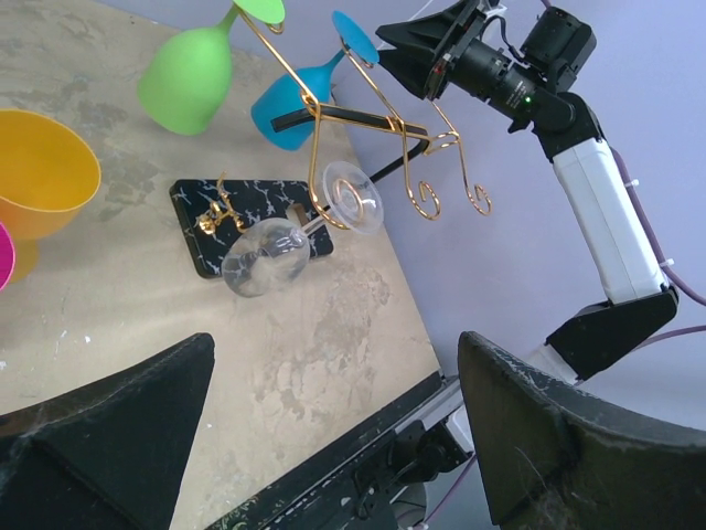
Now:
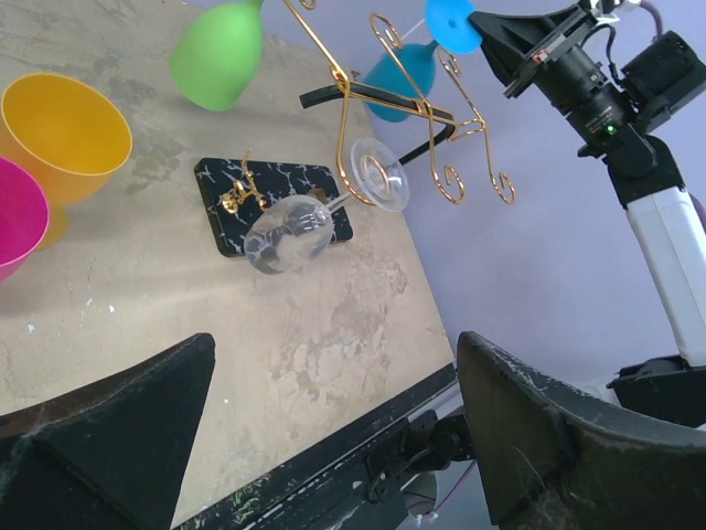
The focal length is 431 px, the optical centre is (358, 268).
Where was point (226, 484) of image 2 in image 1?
[212, 510]
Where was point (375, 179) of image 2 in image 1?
[349, 202]
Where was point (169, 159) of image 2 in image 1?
[143, 182]
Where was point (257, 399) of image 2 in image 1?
[241, 421]
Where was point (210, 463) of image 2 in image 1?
[194, 490]
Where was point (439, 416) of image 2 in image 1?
[426, 426]
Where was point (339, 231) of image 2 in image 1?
[319, 246]
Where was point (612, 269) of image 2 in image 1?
[590, 274]
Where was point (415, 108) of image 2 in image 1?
[387, 126]
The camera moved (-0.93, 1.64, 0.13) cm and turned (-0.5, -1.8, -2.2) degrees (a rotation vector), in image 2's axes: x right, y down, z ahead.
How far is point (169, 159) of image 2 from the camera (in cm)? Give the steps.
Match in image 1: (143, 182)
Lens distortion: small
With the camera's turn undone = (143, 182) rotated by (0.5, 1.8, 2.2) degrees = (163, 172)
Disparity in y = 172 - 159 = 13 px
Pixels from centre = 172 - 268 = -96 px
Depth = (focal length · move down - pixels from centre · move ahead) / disparity = (431 · 1.64 - (-96) · 0.13) / 13 = (706.84 - (-12.48)) / 13 = 719.32 / 13 = 55.3 cm
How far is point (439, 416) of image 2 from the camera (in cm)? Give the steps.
Match in image 1: (426, 426)
Lens distortion: small
With the camera's turn undone = (426, 426) rotated by (0.5, 1.8, 2.2) degrees = (434, 425)
Disparity in y = 425 - 416 = 9 px, too small to triangulate
Estimated depth ≈ 79.0 cm
